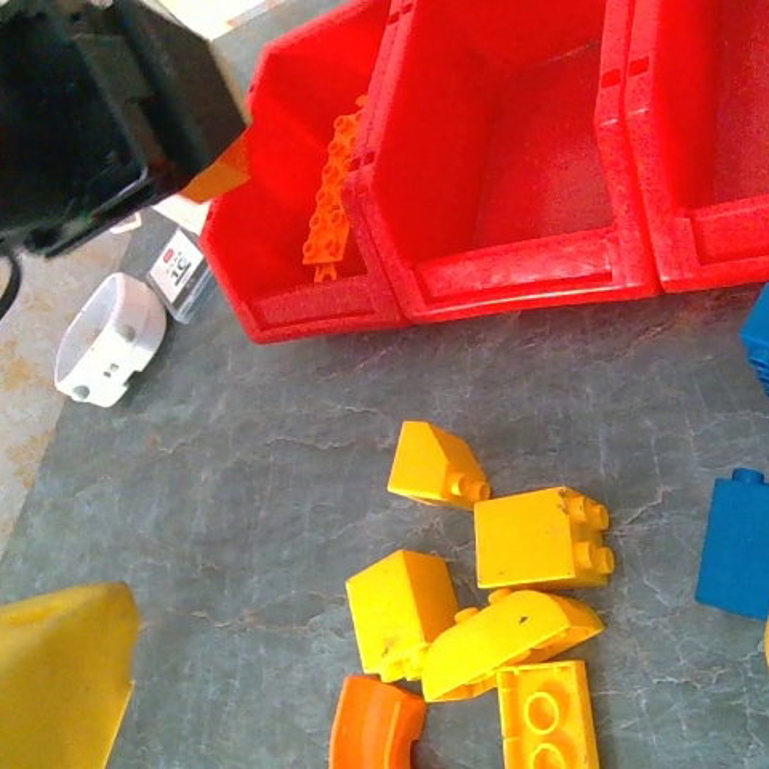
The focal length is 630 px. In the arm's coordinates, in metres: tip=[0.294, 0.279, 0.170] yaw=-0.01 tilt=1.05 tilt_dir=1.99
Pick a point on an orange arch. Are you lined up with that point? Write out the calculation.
Orange arch: pixel (374, 724)
Where the gripper would land if lowered straight down: (723, 653)
Gap right in the picture ≈ -0.136 m
Gap up in the picture ≈ -0.024 m
Picture right, in the arm's axes = (cos(yaw), sin(yaw)) = (cos(-0.01), sin(-0.01)) = (1.000, -0.010)
Picture up, in the arm's axes = (-sin(yaw), cos(yaw)) = (0.010, 1.000)
Move = gap right × picture right + gap up × picture up = -0.136 × (1.000, -0.010) + (-0.024) × (0.010, 1.000) = (-0.136, -0.023) m
Goal = tip + move = (0.294, 0.279) + (-0.136, -0.023) = (0.158, 0.256) m
Distance to move = √((-0.136)² + (-0.023)²) = 0.138 m
Lined up (within 0.02 m)? 0.138 ≥ 0.02, so no
